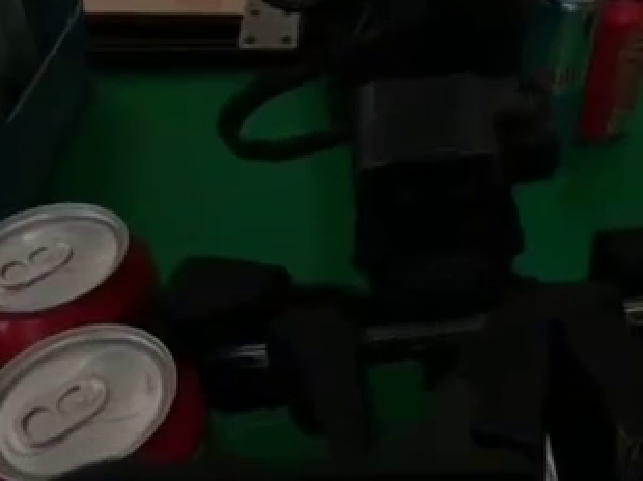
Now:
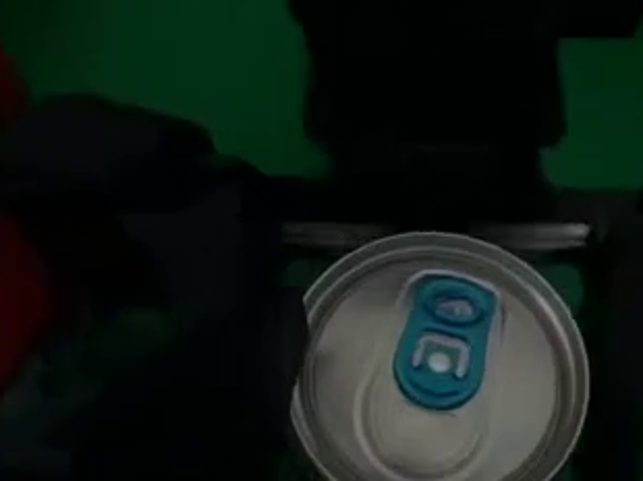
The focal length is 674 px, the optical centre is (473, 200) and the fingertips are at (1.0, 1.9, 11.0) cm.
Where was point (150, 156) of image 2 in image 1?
[265, 291]
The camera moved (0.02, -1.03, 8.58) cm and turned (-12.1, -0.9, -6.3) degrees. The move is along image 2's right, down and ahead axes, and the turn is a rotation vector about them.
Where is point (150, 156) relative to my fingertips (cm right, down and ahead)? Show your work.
Match in image 1: (265, 291)
Lens distortion: small
Corrected for the turn = (265, 291) rotated by (12.1, 0.9, 6.3) degrees = (276, 126)
Disparity in x = 276 - 150 = 126 px
Pixels from centre = 276 - 473 = -197 px
Depth = (focal length * move right - pixels from centre * move ahead) / disparity = (674 * 0.02 - (-197) * 8.58) / 126 = (13.48 - (-1690.26)) / 126 = 1703.74 / 126 = 13.5 cm
Right of the camera = (x - centre x) * depth / focal length = (150 - 473) * 13.5 / 674 = -6.5 cm
Down from the camera = (y - centre y) * depth / focal length = (156 - 200) * 13.5 / 674 = -0.9 cm
From the fingertips = (right, down, depth) - fingertips = (-6.5, -0.9, 13.5) - (1.0, 1.9, 11.0) = (-7.5, -2.8, 2.5) cm
Would closing now pinch that exact spot? no
